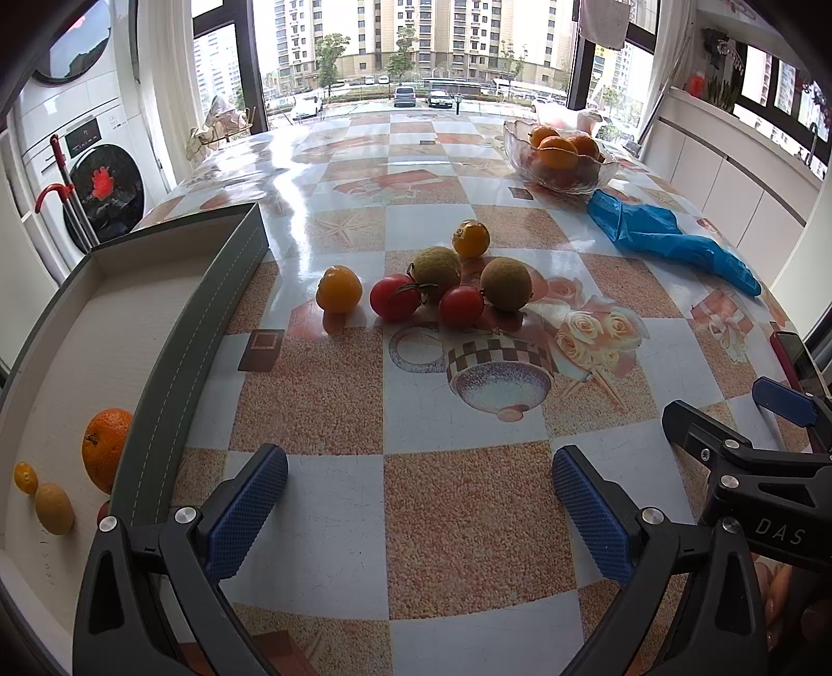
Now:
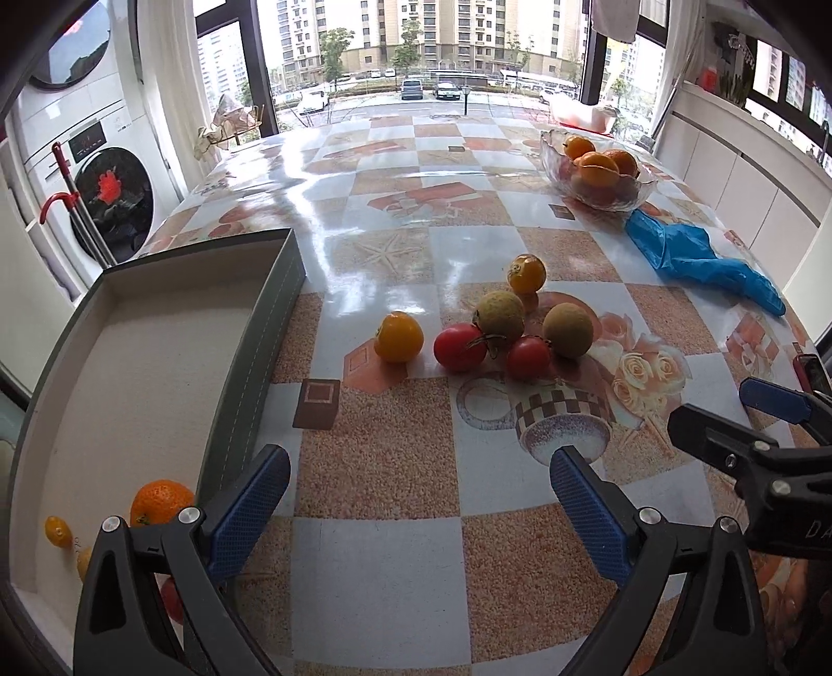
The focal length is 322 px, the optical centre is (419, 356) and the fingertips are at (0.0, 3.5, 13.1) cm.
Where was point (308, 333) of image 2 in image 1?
[263, 292]
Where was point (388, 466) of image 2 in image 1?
[317, 404]
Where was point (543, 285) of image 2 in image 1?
[488, 248]
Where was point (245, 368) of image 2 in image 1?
[195, 318]
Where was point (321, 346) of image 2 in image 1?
[272, 302]
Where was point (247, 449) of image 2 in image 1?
[192, 389]
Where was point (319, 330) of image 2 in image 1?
[273, 290]
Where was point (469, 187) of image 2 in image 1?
[432, 173]
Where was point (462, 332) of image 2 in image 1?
[395, 280]
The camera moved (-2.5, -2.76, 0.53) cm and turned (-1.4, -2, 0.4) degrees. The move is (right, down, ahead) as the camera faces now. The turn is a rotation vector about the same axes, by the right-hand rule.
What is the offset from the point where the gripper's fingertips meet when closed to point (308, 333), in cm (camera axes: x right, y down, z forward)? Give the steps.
Match in image 1: (263, 292)
Lens distortion: too large to triangulate
Estimated depth: about 16.5 cm
Right of the camera: about -5.9 cm
Down from the camera: about -1.2 cm
From the fingertips = (right, down, depth) - fingertips = (-5.9, -1.2, 16.5) - (0.0, 3.5, 13.1) = (-5.9, -4.7, 3.4) cm
Would closing now pinch that exact spot? no
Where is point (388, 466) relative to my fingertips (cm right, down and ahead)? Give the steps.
Match in image 1: (317, 404)
Lens distortion: small
Corrected for the turn = (317, 404) rotated by (1.4, 2, -0.4) degrees = (330, 396)
Parallax in y = 396 - 466 = -70 px
Pixels from centre = 396 - 356 = 40 px
Depth = (focal length * move down - pixels from centre * move ahead) / parallax = (322 * (-2.76) - 40 * 0.53) / (-70) = (-888.72 - 21.2) / (-70) = -909.92 / (-70) = 13.0 cm
Right of the camera: about -1.3 cm
Down from the camera: about 4.6 cm
From the fingertips = (right, down, depth) - fingertips = (-1.3, 4.6, 13.0) - (0.0, 3.5, 13.1) = (-1.3, 1.1, -0.1) cm
Would closing now pinch that exact spot? maybe
